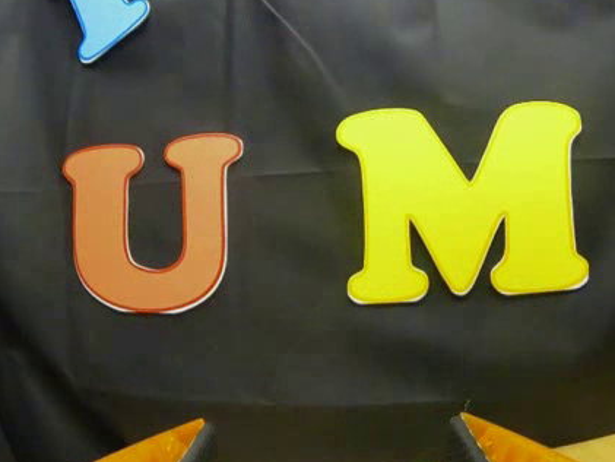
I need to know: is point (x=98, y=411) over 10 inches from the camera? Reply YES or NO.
YES
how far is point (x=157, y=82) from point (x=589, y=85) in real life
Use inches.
29.2 inches
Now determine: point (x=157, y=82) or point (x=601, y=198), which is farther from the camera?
Point (x=157, y=82)
